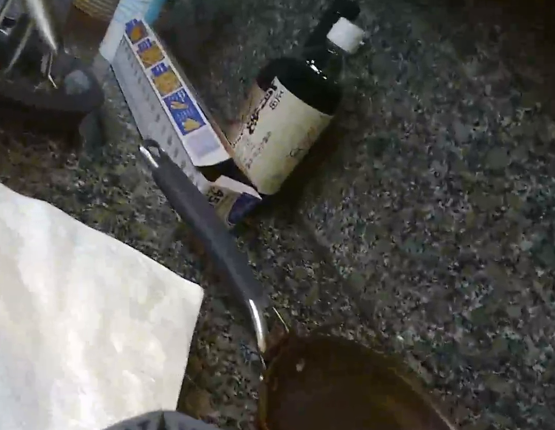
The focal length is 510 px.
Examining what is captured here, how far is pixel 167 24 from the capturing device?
0.90 metres

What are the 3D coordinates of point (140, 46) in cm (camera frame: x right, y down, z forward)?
(-15.2, -19.8, 57.7)

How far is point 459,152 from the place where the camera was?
48.7 cm

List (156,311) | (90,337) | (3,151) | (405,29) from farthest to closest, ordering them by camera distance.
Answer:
(405,29)
(3,151)
(156,311)
(90,337)

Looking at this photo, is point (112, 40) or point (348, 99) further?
point (112, 40)

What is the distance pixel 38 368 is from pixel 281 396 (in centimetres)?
17.2

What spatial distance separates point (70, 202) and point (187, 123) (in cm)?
13.9

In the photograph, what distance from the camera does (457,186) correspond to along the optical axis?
1.585 feet

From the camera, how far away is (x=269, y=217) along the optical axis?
1.895ft

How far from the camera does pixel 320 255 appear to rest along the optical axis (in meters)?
0.57

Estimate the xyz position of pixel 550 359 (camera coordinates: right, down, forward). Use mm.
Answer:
(216, 108, 400)

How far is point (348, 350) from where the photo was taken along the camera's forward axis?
0.39m

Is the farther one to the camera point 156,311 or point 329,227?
point 329,227

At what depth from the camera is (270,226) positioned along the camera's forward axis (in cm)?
56.2

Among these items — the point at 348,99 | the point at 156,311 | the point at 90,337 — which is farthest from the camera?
the point at 348,99

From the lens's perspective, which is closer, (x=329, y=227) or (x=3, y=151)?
(x=3, y=151)

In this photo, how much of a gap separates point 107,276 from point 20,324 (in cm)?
6.5

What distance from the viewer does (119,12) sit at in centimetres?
64.6

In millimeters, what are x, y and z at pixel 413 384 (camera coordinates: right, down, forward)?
(110, 131, 400)

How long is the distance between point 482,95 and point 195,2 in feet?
1.76

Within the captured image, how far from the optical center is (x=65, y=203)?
1.236ft

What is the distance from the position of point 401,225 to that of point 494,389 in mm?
173

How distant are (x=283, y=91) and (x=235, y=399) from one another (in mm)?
291
